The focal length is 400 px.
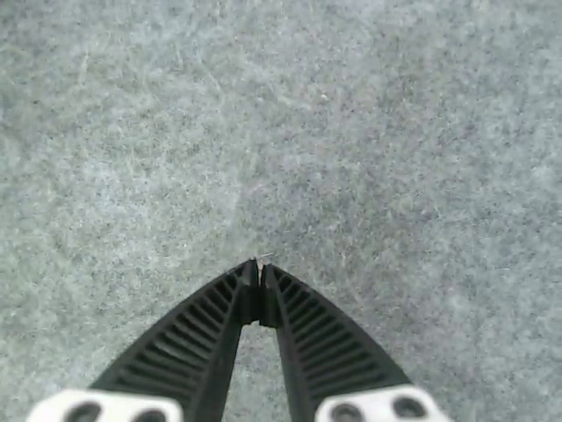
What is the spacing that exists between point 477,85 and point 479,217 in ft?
0.194

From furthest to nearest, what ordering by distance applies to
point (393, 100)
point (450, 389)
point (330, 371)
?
point (393, 100), point (450, 389), point (330, 371)

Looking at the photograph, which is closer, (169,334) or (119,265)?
(169,334)

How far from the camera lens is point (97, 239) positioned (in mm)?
173

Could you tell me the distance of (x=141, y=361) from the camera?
0.086 m

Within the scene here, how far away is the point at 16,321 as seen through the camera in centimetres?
16.6

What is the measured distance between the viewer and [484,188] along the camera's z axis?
0.169m

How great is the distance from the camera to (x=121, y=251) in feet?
0.562

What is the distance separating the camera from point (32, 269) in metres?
0.171

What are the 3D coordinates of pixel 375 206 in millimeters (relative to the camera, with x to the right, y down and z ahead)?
(41, 0, 169)

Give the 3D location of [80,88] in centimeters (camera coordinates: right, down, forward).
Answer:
(-9.1, -5.4, 18.5)

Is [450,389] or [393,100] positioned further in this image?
[393,100]

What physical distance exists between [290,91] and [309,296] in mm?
103

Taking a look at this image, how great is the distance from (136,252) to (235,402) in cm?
7.3

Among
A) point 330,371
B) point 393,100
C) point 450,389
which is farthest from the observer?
point 393,100

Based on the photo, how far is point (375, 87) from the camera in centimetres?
17.9

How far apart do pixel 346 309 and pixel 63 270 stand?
12.0 cm

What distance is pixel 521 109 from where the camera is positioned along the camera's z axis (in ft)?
0.572

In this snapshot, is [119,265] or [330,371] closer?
[330,371]

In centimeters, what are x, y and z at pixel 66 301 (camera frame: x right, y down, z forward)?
(-8.8, 4.0, 16.7)

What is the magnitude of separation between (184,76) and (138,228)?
7.2 centimetres

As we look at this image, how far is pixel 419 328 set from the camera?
158 millimetres

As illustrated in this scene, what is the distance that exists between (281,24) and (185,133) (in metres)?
0.068
